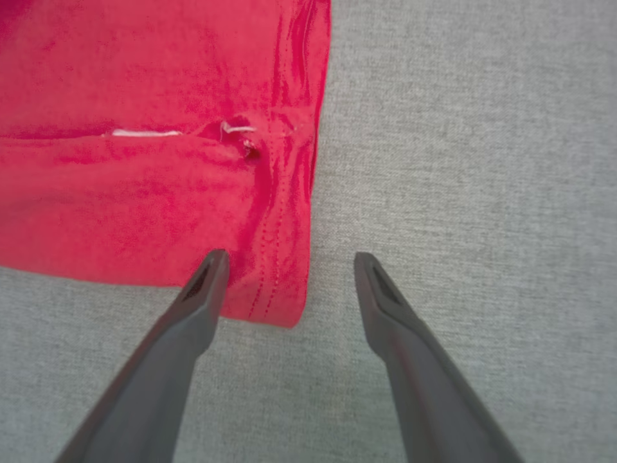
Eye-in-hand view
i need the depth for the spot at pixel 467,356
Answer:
About 12.4 cm
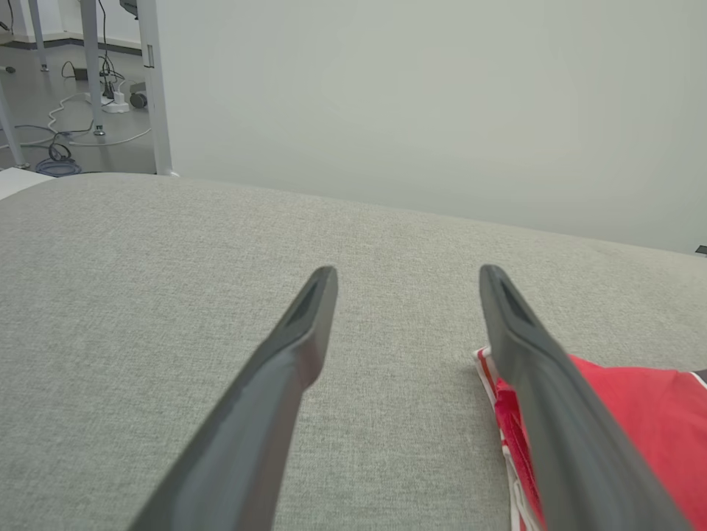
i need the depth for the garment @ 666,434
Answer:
About 18.3 cm
